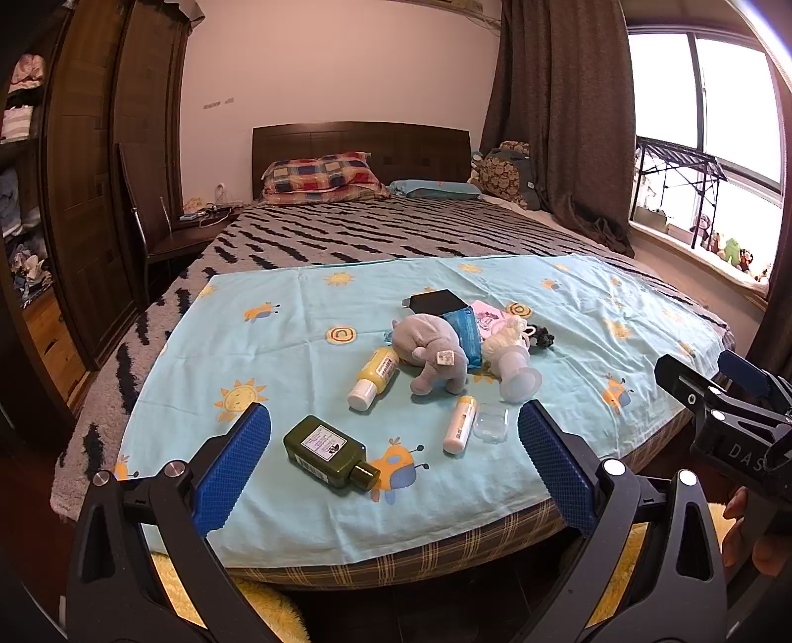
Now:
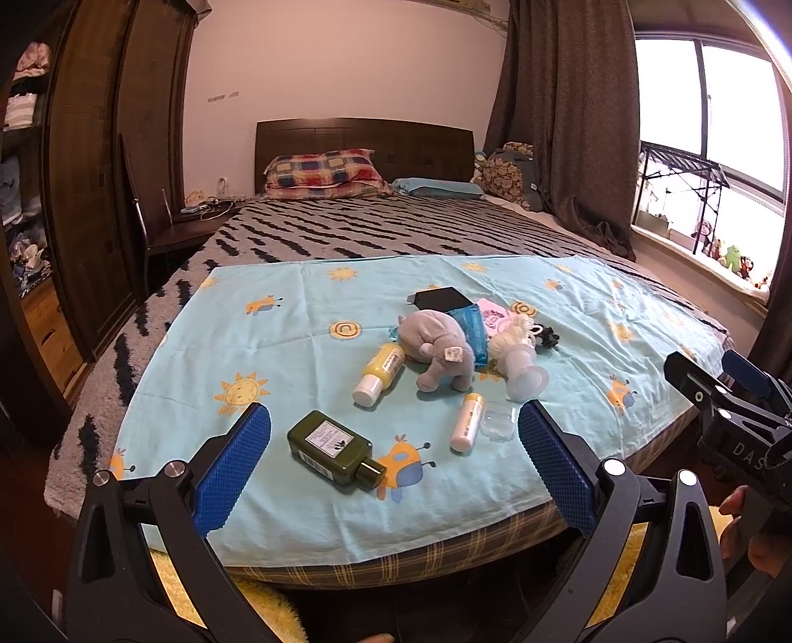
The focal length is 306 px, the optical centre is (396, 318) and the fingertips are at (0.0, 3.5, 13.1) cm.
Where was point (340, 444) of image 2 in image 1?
[334, 448]
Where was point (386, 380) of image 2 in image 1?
[380, 384]
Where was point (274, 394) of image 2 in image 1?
[272, 400]
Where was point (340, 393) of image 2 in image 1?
[335, 398]
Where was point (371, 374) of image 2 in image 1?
[365, 378]
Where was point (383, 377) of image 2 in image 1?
[377, 381]
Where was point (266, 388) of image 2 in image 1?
[264, 394]
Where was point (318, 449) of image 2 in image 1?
[312, 453]
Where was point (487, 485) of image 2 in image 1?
[480, 487]
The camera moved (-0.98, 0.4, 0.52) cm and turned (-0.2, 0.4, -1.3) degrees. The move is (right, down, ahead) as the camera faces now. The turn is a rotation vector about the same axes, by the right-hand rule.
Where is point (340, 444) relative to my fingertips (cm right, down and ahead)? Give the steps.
In image 1: (334, 448)
Lens distortion: too large to triangulate
Depth ≈ 22.0 cm
Right of the camera ≈ -4.3 cm
Down from the camera ≈ 9.7 cm
From the fingertips = (right, down, depth) - fingertips = (-4.3, 9.7, 22.0) - (0.0, 3.5, 13.1) = (-4.3, 6.2, 8.9) cm
Between the fingers? no
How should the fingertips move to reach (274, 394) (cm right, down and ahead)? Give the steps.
In image 1: (272, 400)
Lens distortion: small
Corrected for the turn = (272, 400) rotated by (0.2, -0.4, 1.3) degrees = (268, 396)
Disparity in x = 268 - 274 = -6 px, too small to triangulate
Depth ≈ 29.2 cm
Right of the camera ≈ -12.6 cm
Down from the camera ≈ 7.9 cm
From the fingertips = (right, down, depth) - fingertips = (-12.6, 7.9, 29.2) - (0.0, 3.5, 13.1) = (-12.6, 4.4, 16.1) cm
Between the fingers? no
